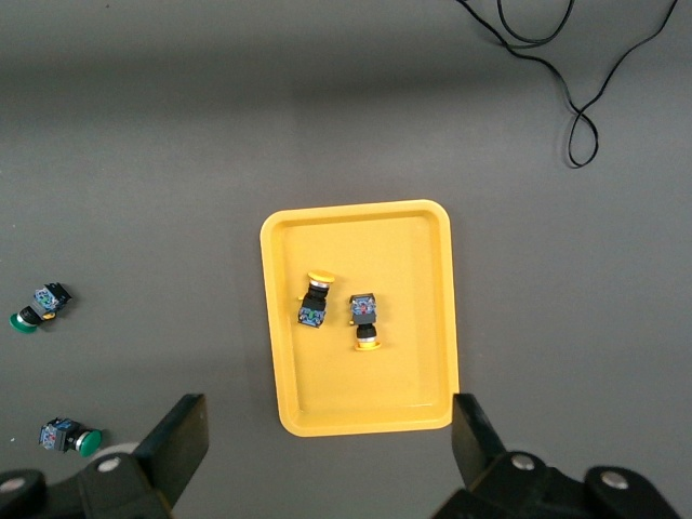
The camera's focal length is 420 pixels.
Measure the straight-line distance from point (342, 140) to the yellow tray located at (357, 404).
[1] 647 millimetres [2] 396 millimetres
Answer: 2
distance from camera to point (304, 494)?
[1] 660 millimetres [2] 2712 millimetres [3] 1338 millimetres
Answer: 1
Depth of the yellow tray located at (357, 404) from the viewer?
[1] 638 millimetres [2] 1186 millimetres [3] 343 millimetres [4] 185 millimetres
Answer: 1
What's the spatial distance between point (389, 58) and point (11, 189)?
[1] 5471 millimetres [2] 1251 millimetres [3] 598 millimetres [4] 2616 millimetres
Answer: 3
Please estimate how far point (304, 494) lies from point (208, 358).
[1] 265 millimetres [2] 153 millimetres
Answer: 1
